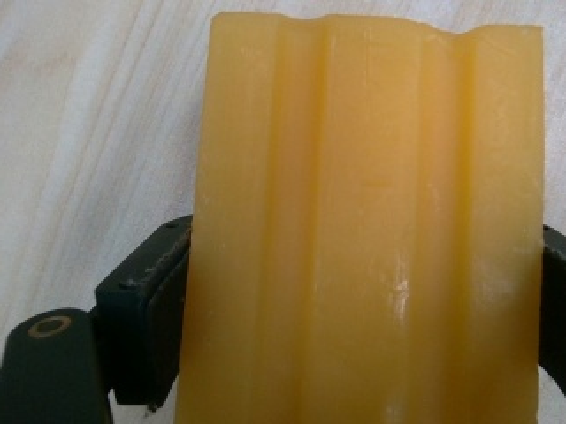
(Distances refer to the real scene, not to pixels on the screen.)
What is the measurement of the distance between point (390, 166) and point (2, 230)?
0.112m

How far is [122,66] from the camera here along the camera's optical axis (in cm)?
11.8

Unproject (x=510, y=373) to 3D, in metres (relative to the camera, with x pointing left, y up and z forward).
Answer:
(-0.039, -0.028, 0.063)

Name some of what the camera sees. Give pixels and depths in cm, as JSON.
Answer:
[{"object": "block", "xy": [367, 230], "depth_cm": 6.5}]

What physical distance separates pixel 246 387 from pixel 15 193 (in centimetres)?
9.5

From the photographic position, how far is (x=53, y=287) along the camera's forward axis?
0.377 ft

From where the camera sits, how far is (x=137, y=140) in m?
0.116

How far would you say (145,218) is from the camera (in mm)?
114

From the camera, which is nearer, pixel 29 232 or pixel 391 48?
pixel 391 48

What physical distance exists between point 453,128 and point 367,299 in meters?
0.041

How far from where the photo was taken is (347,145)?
0.067 meters

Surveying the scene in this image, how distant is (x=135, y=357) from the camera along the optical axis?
68 millimetres

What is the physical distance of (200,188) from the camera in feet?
0.232

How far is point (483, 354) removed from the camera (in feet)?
0.207

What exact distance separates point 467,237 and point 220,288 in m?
0.044

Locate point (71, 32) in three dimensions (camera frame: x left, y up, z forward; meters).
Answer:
(0.063, 0.054, 0.121)

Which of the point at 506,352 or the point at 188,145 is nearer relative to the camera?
the point at 506,352
